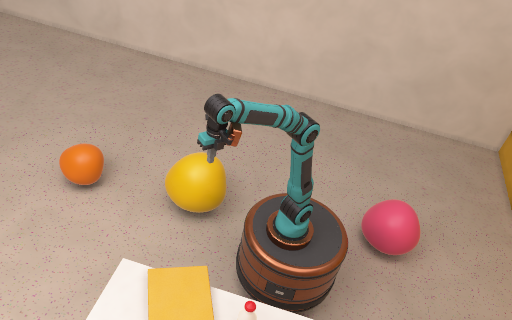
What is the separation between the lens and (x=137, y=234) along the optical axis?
9.835 ft

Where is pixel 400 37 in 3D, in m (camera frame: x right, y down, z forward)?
(1.198, -1.016, 3.932)

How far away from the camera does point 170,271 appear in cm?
189.5

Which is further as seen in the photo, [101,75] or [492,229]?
[101,75]

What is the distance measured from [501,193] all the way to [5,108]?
4.036m

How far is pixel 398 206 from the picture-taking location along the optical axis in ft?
10.045

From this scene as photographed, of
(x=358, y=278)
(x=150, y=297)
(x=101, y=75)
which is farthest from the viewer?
(x=101, y=75)

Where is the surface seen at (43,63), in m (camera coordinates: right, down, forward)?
(-1.898, -0.862, 4.235)

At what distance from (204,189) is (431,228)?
170.8cm

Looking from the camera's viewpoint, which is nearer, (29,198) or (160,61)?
(29,198)

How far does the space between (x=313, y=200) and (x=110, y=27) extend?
2893 millimetres

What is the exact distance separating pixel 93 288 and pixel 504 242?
2857mm

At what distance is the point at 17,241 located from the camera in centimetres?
281.8

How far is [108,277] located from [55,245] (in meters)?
0.401

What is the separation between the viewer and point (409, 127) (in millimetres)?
4417

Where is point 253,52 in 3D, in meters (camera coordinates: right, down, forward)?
(-0.023, -0.988, 4.357)

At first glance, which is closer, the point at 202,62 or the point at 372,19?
the point at 372,19

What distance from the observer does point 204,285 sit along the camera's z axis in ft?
6.141

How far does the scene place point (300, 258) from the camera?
2.506 m

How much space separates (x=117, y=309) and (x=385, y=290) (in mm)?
1825

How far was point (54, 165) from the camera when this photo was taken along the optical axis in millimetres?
3327

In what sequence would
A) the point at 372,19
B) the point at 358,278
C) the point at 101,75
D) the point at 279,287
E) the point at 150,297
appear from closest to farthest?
the point at 150,297 → the point at 279,287 → the point at 358,278 → the point at 372,19 → the point at 101,75

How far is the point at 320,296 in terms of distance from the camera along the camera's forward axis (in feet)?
8.814
